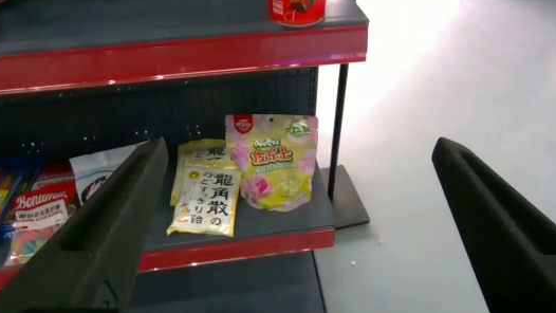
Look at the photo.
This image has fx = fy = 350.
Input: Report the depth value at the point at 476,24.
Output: about 228.8 centimetres
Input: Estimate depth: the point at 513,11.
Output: about 242.3 centimetres
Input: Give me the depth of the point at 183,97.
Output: about 78.1 centimetres
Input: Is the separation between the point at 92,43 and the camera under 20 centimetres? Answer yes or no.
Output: no
